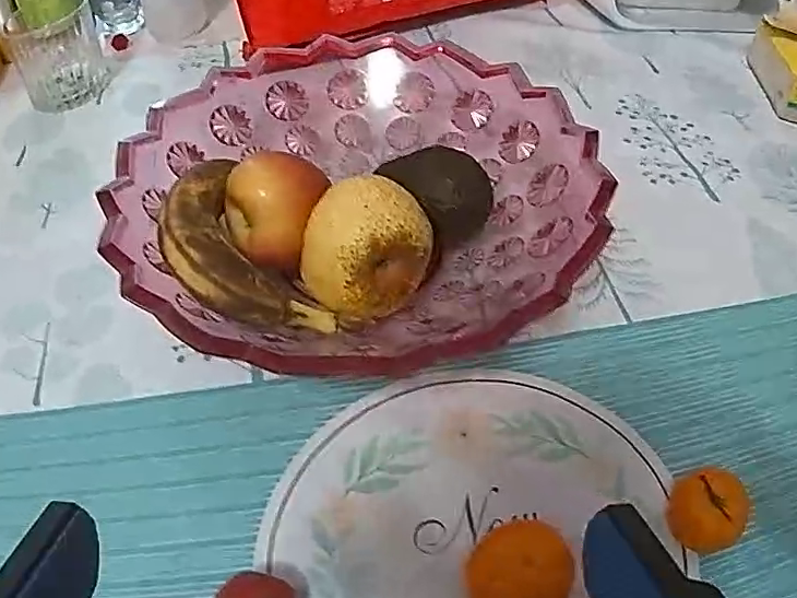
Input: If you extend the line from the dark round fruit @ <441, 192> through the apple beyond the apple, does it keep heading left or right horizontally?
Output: Left
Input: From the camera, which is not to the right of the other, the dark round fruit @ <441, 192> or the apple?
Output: The apple
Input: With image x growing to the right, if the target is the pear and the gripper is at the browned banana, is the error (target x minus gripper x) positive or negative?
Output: Positive
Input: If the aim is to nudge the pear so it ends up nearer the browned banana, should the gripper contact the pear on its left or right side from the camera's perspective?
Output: Right
